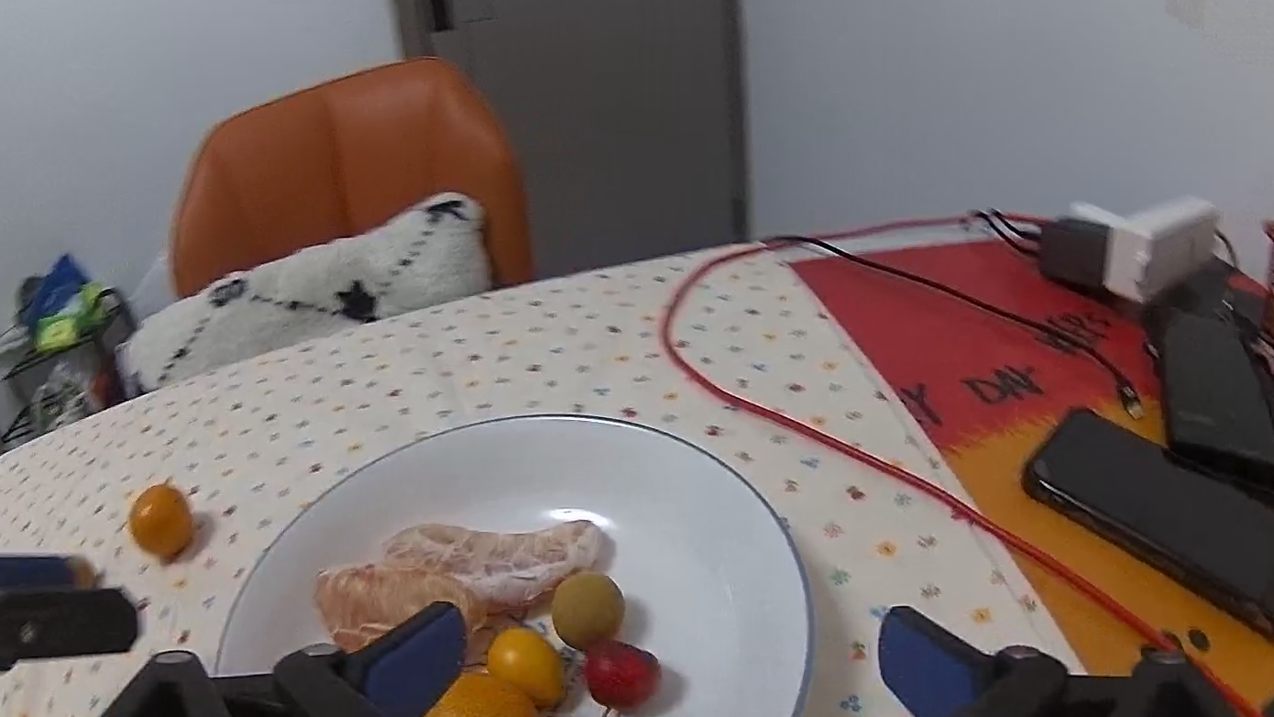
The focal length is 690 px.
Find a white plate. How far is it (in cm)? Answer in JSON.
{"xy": [723, 539], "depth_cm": 24.6}
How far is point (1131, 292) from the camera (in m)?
0.381
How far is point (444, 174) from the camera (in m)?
0.793
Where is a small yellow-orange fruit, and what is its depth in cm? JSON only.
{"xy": [526, 665], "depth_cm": 21.0}
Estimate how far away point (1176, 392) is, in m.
0.309
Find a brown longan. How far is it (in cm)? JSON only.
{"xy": [589, 610], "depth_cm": 22.7}
